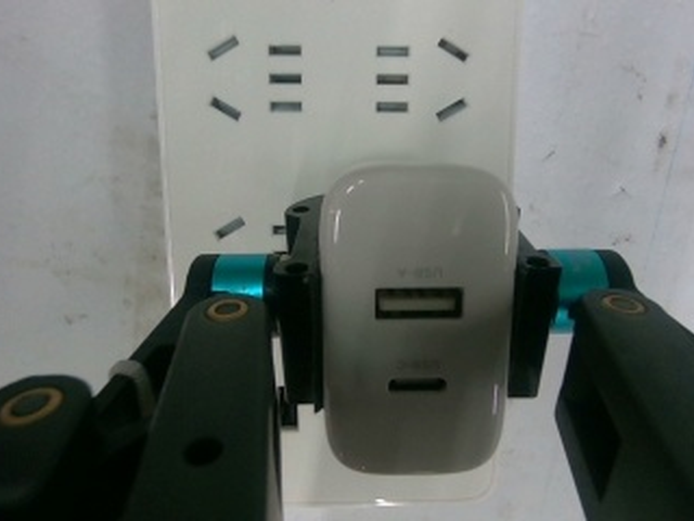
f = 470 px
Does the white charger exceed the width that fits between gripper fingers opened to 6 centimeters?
no
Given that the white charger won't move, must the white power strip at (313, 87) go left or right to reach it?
right
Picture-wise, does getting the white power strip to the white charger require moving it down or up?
down
